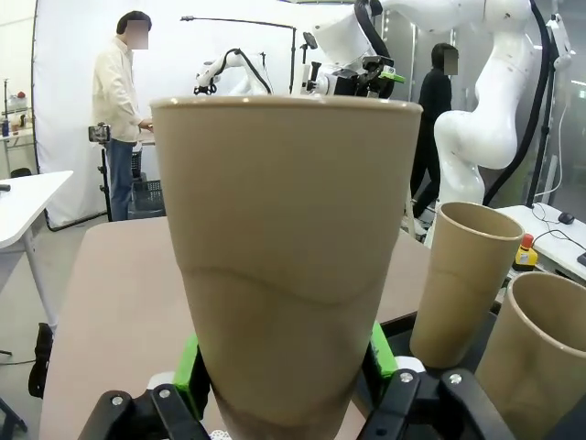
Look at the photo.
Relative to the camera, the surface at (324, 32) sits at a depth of 589 millimeters.
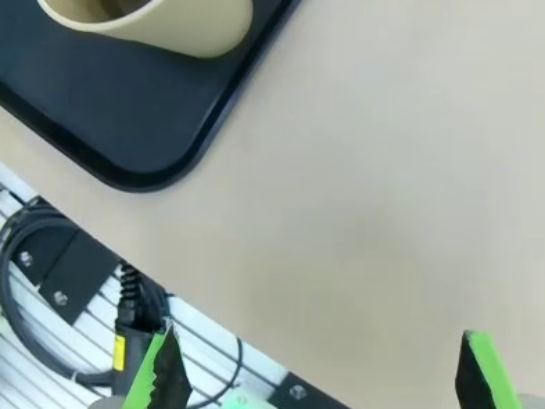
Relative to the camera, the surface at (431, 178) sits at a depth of 335 millimeters.
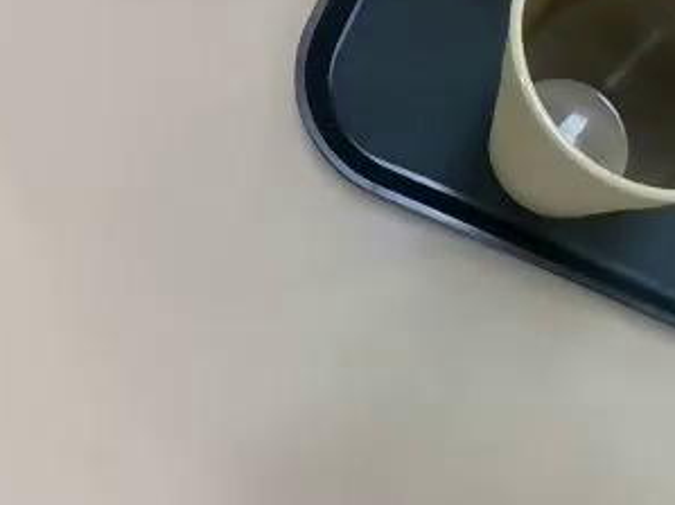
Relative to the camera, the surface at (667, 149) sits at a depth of 324 millimeters.
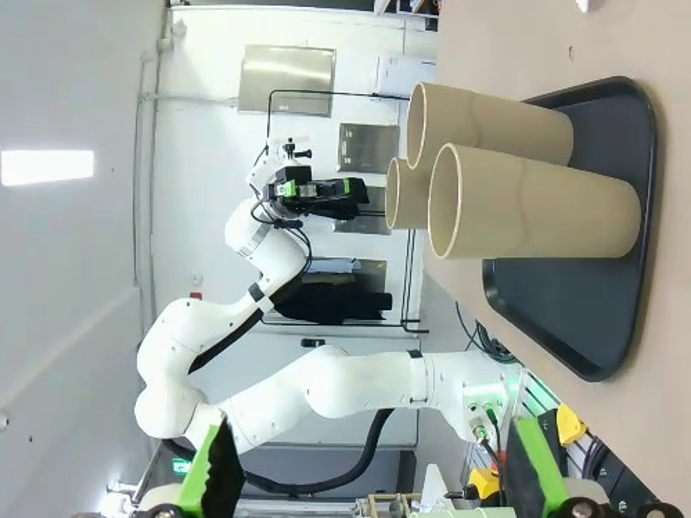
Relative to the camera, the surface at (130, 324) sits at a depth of 4038 millimeters.
